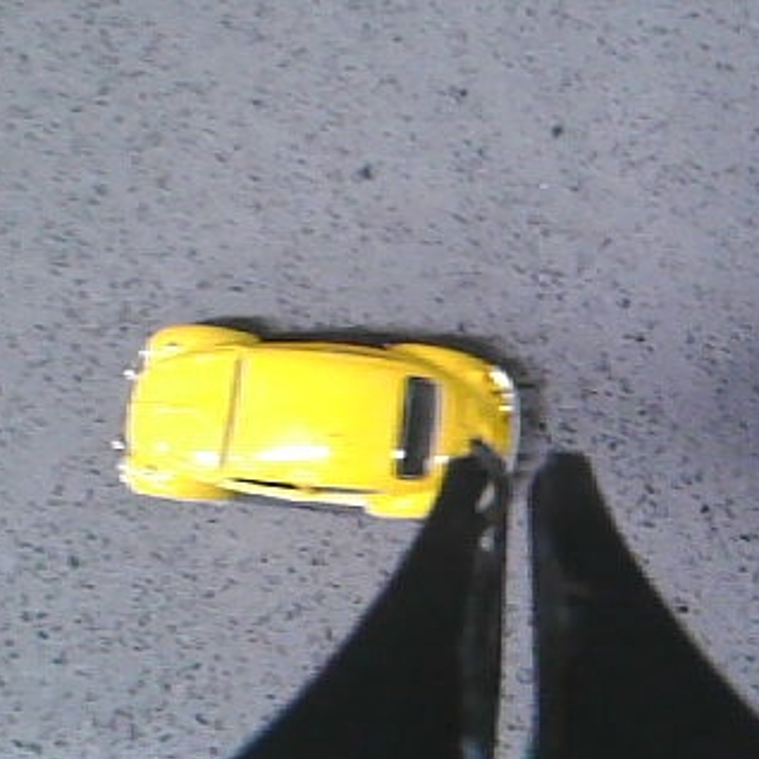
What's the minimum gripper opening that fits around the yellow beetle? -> ~44 millimetres
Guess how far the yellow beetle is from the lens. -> ~310 millimetres
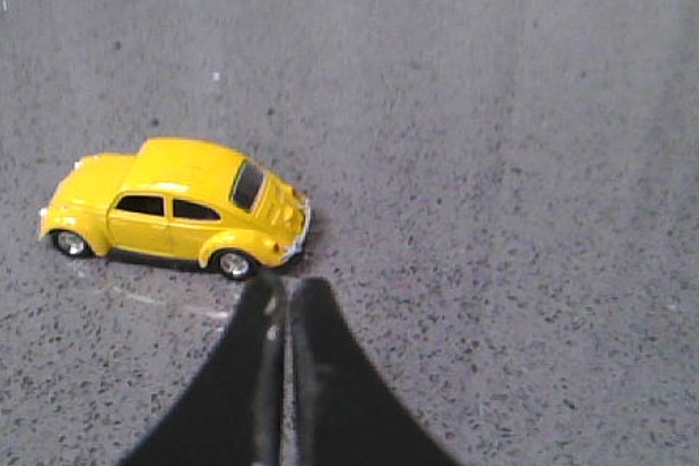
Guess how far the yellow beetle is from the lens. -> ~293 millimetres
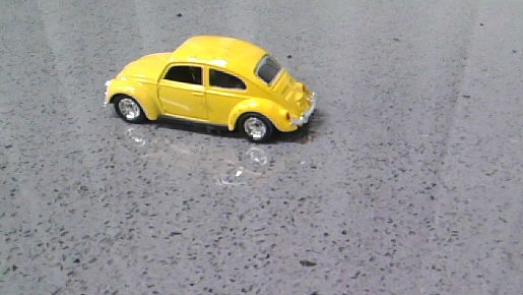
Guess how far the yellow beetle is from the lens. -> ~248 millimetres
